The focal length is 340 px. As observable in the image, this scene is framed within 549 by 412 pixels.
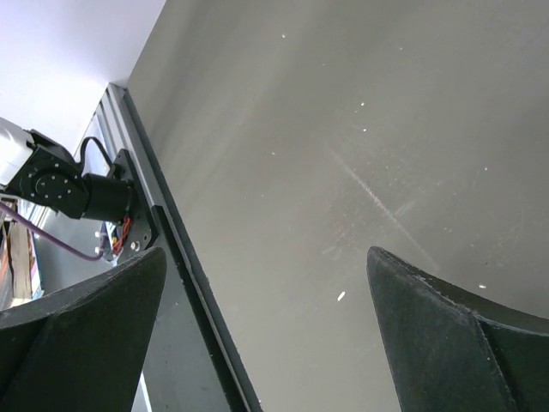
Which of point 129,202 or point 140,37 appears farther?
point 140,37

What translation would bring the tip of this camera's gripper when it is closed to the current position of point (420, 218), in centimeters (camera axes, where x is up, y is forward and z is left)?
(1.4, 6.3, -9.6)

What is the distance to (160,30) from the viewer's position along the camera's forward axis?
0.534 meters

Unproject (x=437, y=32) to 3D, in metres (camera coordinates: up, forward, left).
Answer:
(0.119, 0.223, -0.110)

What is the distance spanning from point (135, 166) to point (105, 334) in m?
0.447

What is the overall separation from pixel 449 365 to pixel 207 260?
298 millimetres

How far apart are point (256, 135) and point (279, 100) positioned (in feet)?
0.129

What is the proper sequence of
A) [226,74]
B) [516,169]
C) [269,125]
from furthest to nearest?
[226,74], [269,125], [516,169]

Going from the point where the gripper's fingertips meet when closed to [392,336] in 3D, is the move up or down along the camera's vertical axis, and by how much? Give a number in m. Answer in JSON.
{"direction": "down", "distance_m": 0.026}

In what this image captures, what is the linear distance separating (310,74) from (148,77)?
347mm

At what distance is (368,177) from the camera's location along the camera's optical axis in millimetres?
242

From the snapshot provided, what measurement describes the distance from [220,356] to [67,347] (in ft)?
0.886

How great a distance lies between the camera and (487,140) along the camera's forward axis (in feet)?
0.632

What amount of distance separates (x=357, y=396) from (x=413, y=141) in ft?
0.571

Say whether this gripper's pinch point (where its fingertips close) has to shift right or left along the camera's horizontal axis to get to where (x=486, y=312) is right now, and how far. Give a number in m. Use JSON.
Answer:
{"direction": "right", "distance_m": 0.054}

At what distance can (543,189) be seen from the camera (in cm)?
17.2

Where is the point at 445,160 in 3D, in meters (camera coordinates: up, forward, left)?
(0.030, 0.207, -0.106)

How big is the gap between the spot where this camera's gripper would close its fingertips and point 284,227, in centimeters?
14.0

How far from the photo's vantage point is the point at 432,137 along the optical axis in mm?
215

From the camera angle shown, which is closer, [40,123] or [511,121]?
[511,121]

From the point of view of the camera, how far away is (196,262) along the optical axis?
1.225ft

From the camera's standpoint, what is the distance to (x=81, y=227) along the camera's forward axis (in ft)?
2.041

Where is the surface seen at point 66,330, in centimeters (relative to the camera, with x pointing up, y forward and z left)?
(-2.8, 7.6, 4.7)

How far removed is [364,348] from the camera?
223 mm

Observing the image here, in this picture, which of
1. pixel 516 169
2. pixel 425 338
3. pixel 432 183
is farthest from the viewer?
pixel 432 183

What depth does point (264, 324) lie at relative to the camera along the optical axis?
287mm

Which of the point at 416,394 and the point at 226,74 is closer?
the point at 416,394
